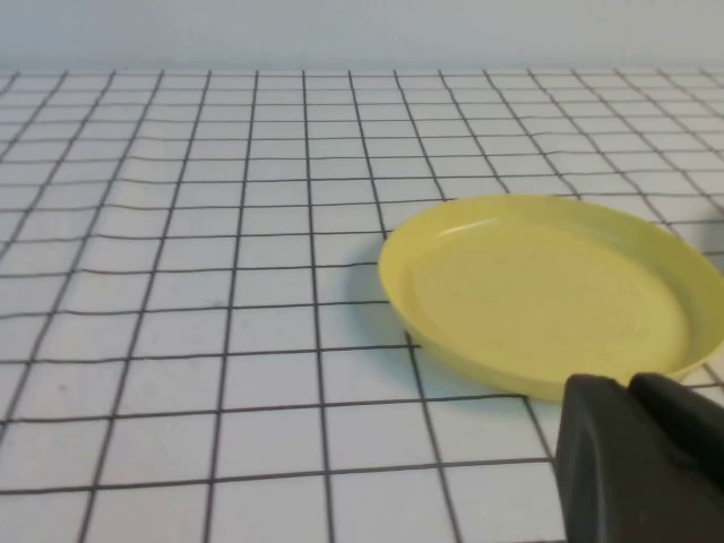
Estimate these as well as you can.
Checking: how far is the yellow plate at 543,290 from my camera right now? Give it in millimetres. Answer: approx. 392 millimetres
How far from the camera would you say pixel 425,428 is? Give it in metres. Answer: approx. 0.308 metres
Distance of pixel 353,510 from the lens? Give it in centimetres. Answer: approx. 27.3 centimetres
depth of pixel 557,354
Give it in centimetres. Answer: approx. 34.7 centimetres
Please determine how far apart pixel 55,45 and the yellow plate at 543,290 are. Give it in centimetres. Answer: approx. 57.6 centimetres
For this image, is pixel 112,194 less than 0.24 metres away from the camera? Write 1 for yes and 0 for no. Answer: 0
